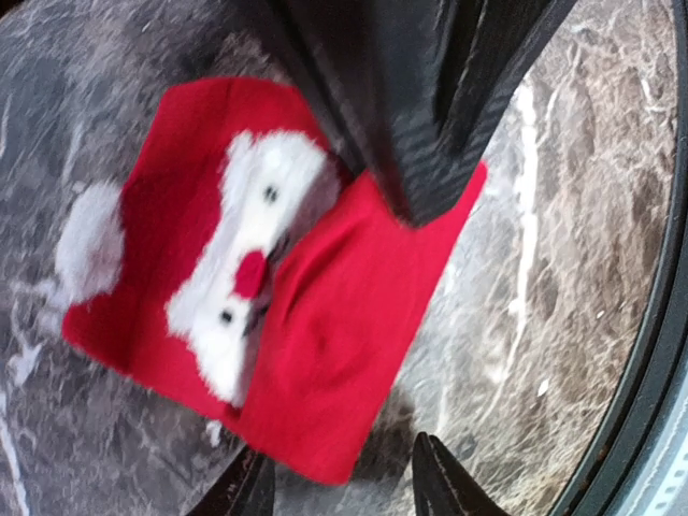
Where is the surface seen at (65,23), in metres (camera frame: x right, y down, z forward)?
(-0.088, -0.077, 0.080)

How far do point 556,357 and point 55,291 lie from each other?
15.8cm

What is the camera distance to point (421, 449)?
82 millimetres

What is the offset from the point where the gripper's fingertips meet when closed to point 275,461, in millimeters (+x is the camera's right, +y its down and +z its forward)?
(-19, 7, 6)

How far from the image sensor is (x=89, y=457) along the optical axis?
8.8cm

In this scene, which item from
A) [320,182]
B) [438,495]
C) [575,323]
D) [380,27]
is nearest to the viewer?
[380,27]

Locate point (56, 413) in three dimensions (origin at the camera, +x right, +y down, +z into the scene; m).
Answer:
(-0.088, 0.048, 0.086)

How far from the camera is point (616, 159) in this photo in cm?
10.6

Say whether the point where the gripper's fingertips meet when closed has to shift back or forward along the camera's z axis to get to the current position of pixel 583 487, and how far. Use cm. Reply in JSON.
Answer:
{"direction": "forward", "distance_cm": 2.6}

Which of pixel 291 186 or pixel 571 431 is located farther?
pixel 571 431

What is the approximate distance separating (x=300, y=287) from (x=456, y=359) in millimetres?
57

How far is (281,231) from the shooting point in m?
0.083

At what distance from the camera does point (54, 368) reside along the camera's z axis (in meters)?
0.086

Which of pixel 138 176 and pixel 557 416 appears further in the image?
pixel 557 416

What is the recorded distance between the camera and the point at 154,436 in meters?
0.091

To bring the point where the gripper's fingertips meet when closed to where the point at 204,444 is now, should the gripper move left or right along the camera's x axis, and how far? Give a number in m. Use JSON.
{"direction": "left", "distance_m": 0.040}

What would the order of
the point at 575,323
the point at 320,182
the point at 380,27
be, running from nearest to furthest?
the point at 380,27 < the point at 320,182 < the point at 575,323

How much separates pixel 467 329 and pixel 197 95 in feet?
0.313

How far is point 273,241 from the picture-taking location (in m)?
0.083

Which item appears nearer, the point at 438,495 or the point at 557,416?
the point at 438,495

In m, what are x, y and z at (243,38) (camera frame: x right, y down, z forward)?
(-0.026, -0.062, 0.088)

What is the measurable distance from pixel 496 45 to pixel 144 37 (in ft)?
0.307

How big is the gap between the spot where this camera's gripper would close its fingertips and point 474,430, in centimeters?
4.4

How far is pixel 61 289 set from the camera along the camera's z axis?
0.281 ft

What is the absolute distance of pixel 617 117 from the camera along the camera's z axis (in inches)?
4.15

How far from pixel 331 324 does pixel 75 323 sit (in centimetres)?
6.0

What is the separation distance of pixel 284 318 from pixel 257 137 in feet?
0.140
